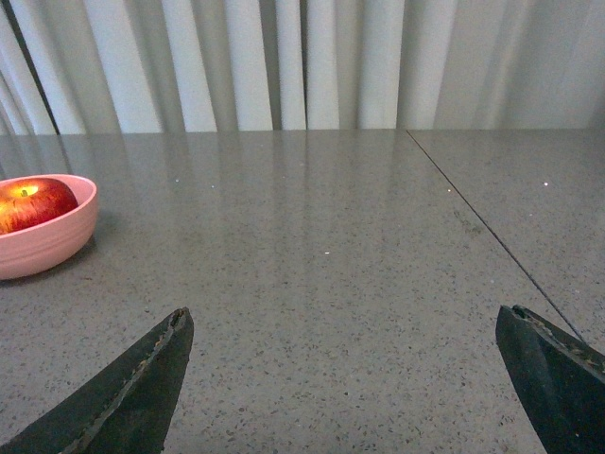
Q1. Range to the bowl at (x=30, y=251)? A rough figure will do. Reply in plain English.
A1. Looks like 29 centimeters.

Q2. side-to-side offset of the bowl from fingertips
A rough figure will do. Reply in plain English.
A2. About 22 centimeters to the left, I think.

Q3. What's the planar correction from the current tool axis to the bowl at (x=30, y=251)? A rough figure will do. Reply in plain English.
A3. Move the gripper 22 centimeters to the left and 9 centimeters down.

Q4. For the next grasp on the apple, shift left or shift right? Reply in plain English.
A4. left

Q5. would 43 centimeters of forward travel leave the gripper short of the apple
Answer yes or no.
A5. no

